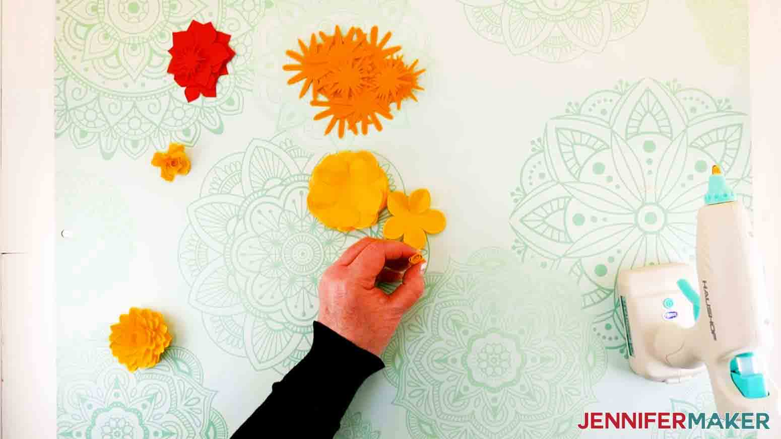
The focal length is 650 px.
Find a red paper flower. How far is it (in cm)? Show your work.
Location: (199, 59)
Edges: (192, 100), (207, 22)
Span in pixels = √((207 − 192)² + (100 − 22)²) = 79 px
Actual span ≈ 8.0 cm
Depth = focal length × actual span / span in pixels = 650 × 8.0 / 79 = 65.8 cm
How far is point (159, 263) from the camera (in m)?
0.66
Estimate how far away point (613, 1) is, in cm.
63.8
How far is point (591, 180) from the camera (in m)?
0.64
